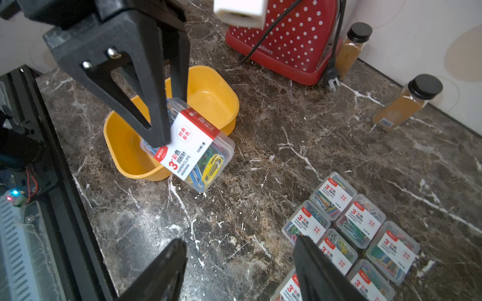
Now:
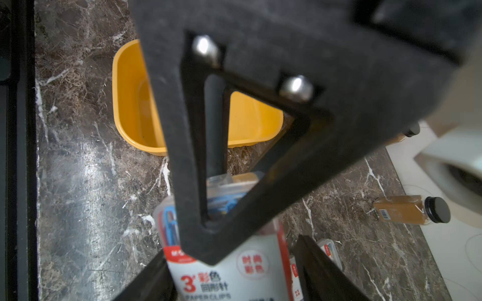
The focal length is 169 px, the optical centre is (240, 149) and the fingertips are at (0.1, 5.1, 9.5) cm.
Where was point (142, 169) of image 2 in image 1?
[156, 195]
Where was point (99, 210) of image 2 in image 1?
[138, 236]
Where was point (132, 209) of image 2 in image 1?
[160, 226]
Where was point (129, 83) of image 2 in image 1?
[122, 142]
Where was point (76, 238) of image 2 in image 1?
[131, 261]
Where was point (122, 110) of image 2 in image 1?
[121, 160]
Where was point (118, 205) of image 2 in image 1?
[149, 227]
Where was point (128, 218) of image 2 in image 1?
[159, 233]
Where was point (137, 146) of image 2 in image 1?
[140, 177]
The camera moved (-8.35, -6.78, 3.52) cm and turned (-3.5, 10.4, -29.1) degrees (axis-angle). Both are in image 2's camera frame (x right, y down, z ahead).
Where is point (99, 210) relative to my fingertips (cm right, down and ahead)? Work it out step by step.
In image 1: (138, 236)
Lens distortion: small
With the camera's turn undone = (138, 236) rotated by (3.5, -10.4, 29.1) degrees = (61, 160)
Shift in y = 160 - 210 = -50 px
Pixels from centre = 160 - 149 = 11 px
Depth = (focal length × move down - pixels from centre × move ahead) / shift = (169 × (-6.78) - 11 × 3.52) / (-50) = (-1145.82 - 38.72) / (-50) = -1184.54 / (-50) = 23.7 cm
Right of the camera ≈ -19.8 cm
Down from the camera ≈ 8.1 cm
Offset = (right, down, depth) - fingertips = (-19.8, 8.1, 23.7) - (0.1, 5.1, 9.5) = (-19.9, 3.0, 14.2) cm
Would closing now pinch that exact spot? no
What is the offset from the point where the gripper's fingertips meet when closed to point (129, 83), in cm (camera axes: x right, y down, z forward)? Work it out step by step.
In image 1: (122, 142)
Lens distortion: small
With the camera's turn undone = (122, 142) rotated by (3.5, -10.4, 29.1) degrees = (94, 55)
Shift in x = 94 - 129 = -35 px
Pixels from centre = 94 - 240 = -146 px
Depth = (focal length × move right - pixels from centre × move ahead) / shift = (169 × (-8.35) - (-146) × 3.52) / (-35) = (-1411.15 - (-513.92)) / (-35) = -897.23 / (-35) = 25.6 cm
Right of the camera ≈ -16.9 cm
Down from the camera ≈ -9.4 cm
Offset = (right, down, depth) - fingertips = (-16.9, -9.4, 25.6) - (0.1, 5.1, 9.5) = (-17.0, -14.5, 16.1) cm
Would closing now pinch that exact spot? no
